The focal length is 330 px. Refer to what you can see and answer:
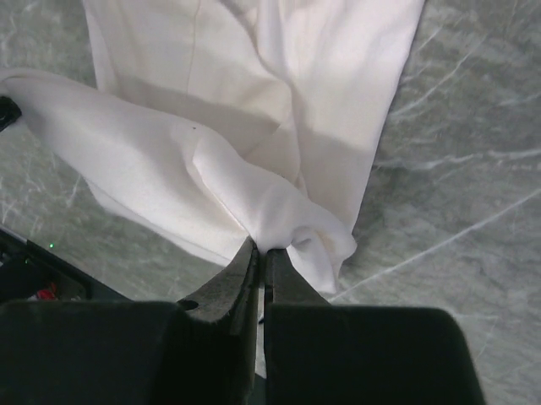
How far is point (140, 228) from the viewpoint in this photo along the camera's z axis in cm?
38.2

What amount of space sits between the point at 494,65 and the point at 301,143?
0.127m

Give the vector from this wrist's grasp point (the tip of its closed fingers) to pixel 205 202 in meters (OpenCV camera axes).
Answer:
(-0.032, -0.017, 0.023)

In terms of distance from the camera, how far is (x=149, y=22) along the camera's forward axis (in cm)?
25.2

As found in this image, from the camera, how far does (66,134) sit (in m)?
0.207

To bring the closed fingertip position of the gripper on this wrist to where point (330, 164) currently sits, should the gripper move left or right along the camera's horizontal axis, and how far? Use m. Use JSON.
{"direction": "right", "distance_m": 0.045}

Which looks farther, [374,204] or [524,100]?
[374,204]

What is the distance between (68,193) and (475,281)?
0.440 m

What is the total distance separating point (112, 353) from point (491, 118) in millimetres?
239

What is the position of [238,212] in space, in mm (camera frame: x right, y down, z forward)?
(-18, 5, 151)

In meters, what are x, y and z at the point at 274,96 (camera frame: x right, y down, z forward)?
(-0.002, -0.074, 0.235)

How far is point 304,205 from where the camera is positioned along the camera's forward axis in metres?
0.159

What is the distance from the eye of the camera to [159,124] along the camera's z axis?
0.196m

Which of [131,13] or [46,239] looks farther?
[46,239]

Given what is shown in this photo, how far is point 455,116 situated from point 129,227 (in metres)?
0.348

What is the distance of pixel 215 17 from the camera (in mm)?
229

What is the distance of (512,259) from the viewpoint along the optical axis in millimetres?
244

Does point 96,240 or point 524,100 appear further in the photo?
point 96,240

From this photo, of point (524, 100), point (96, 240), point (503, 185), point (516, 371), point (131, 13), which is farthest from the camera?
point (96, 240)

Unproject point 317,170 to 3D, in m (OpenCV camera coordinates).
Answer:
(0.030, -0.023, 0.253)

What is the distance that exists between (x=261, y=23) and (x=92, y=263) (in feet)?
1.321

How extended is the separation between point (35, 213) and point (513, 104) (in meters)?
0.540

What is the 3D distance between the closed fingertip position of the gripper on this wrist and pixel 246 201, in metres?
0.020

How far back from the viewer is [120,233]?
401 millimetres

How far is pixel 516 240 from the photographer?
23.6cm

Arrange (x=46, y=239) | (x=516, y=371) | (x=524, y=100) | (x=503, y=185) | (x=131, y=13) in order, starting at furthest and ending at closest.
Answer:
(x=46, y=239)
(x=516, y=371)
(x=131, y=13)
(x=503, y=185)
(x=524, y=100)

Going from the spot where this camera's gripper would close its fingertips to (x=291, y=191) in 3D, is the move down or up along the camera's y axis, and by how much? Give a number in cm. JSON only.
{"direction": "up", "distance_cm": 2.3}
